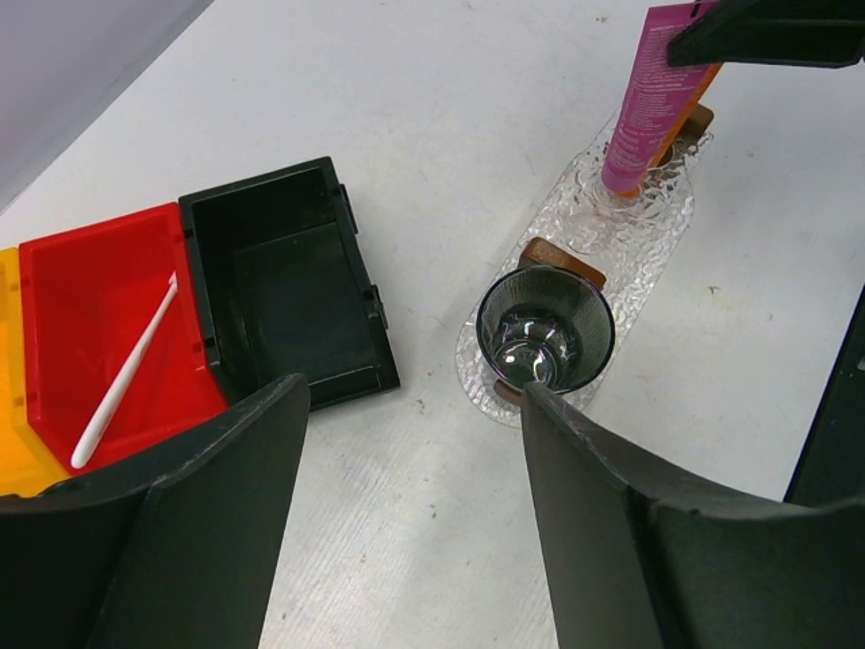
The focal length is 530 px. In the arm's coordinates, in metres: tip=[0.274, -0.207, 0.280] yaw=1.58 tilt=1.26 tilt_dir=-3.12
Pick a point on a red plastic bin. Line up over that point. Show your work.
Red plastic bin: pixel (95, 283)
Spot straight below the gripper: (438, 485)
Error right in the image ≈ -0.284 m
Error up in the image ≈ 0.155 m
Image right, in the arm's axes = (cos(yaw), sin(yaw)) = (cos(1.58), sin(1.58)) = (-0.009, 1.000)
Image up, in the arm's axes = (-sin(yaw), cos(yaw)) = (-1.000, -0.009)
Move = error right * image right + error up * image up = -0.284 * (-0.009, 1.000) + 0.155 * (-1.000, -0.009) = (-0.152, -0.285) m
Goal = tip + move = (0.274, -0.207) + (-0.152, -0.285) = (0.122, -0.492) m
Distance to move = sqrt((-0.152)^2 + (-0.285)^2) = 0.323 m
Lined up already (within 0.02 m)? 0.323 >= 0.02, so no
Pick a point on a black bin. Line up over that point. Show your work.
Black bin: pixel (289, 303)
Spot straight below the gripper: (438, 485)
Error right in the image ≈ -0.127 m
Error up in the image ≈ 0.147 m
Image right, in the arm's axes = (cos(yaw), sin(yaw)) = (cos(1.58), sin(1.58)) = (-0.009, 1.000)
Image up, in the arm's axes = (-sin(yaw), cos(yaw)) = (-1.000, -0.009)
Move = error right * image right + error up * image up = -0.127 * (-0.009, 1.000) + 0.147 * (-1.000, -0.009) = (-0.146, -0.128) m
Goal = tip + move = (0.274, -0.207) + (-0.146, -0.128) = (0.128, -0.335) m
Distance to move = sqrt((-0.146)^2 + (-0.128)^2) = 0.194 m
Lined up already (within 0.02 m)? 0.194 >= 0.02, so no
